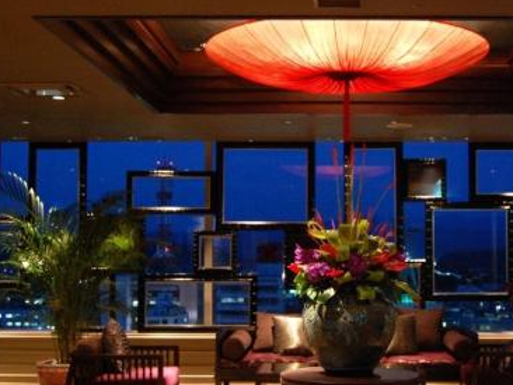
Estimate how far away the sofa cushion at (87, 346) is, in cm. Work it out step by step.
Endpoints: (75, 345), (101, 345)
True size ≈ 20.9 cm
Apparent size = 101 − 75 = 26 px
Focal length ≈ 920 px
Distance from the camera = focal length × true size / apparent size = 920 × 20.9 / 26 = 739.5 cm
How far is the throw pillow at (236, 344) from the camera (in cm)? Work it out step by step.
Endpoints: (236, 328), (236, 361)
True size ≈ 30.5 cm
Apparent size = 361 − 328 = 33 px
Distance from the camera = focal length × true size / apparent size = 920 × 30.5 / 33 = 850.3 cm
